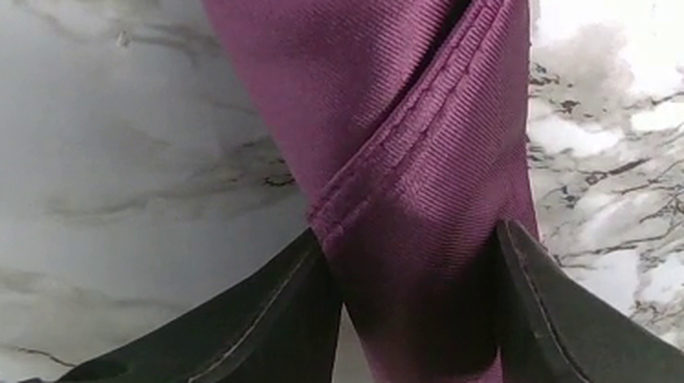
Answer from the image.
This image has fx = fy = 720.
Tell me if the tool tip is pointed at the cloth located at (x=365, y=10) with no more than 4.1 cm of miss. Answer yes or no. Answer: no
